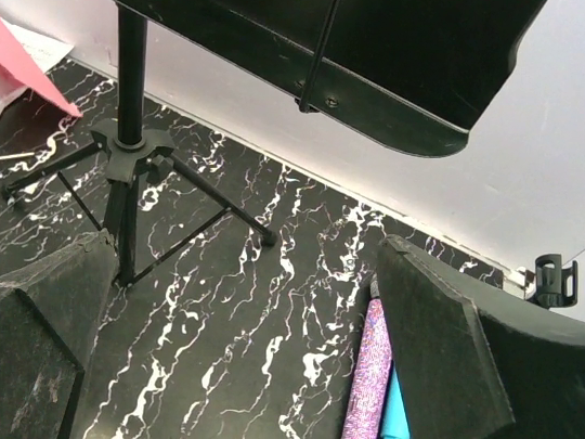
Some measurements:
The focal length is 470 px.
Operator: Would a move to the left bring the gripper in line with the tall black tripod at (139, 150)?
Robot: Yes.
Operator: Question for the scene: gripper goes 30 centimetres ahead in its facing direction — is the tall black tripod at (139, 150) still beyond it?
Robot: No.
